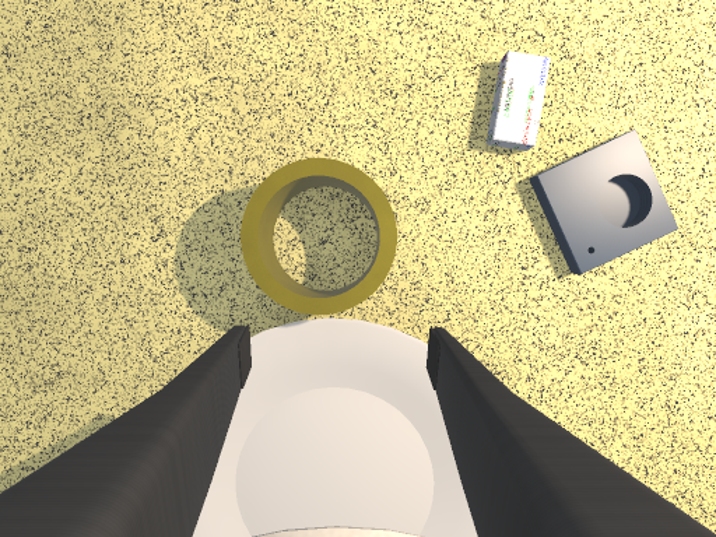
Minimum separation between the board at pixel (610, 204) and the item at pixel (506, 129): 1.9 centimeters
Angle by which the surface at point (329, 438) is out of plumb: 90 degrees
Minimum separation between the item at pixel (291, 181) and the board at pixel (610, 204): 10.5 centimeters
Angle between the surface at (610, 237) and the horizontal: 0 degrees
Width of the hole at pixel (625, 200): 3.7 centimeters
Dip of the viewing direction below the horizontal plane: 87 degrees
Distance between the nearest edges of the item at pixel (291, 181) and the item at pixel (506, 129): 8.6 centimeters
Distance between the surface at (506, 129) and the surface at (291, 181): 15.1 centimeters
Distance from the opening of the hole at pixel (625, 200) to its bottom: 1.3 centimeters
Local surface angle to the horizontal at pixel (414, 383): 21 degrees
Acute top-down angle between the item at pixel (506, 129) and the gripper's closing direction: 82 degrees
